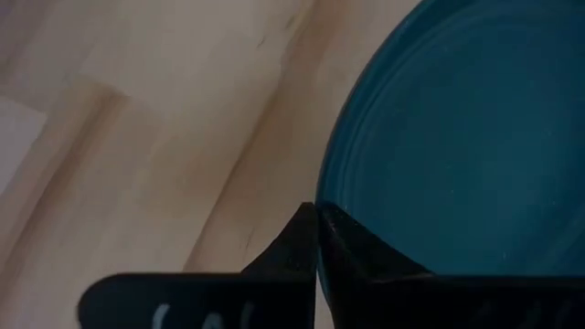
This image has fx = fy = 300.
Question: The spot at (186, 266): less than 80 mm from camera?
[1] Yes
[2] No
Answer: [2] No

Question: What is the depth value of the spot at (155, 90)?
[1] 353 mm
[2] 159 mm
[3] 526 mm
[4] 237 mm
Answer: [2] 159 mm

Question: How much more distant than the spot at (37, 122) is the spot at (284, 59)?
[1] 83 mm
[2] 121 mm
[3] 56 mm
Answer: [3] 56 mm

